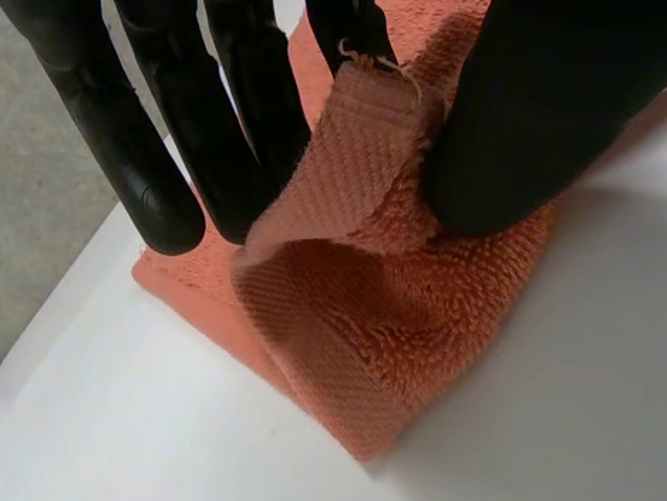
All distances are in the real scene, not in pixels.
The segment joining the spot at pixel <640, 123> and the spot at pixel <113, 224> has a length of 46.0 cm.
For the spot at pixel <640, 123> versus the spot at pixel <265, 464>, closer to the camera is the spot at pixel <640, 123>.
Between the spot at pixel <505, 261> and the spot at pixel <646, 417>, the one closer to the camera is the spot at pixel <646, 417>.
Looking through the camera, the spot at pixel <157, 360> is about 24.8 cm away.
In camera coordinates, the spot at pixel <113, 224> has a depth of 49.9 cm.
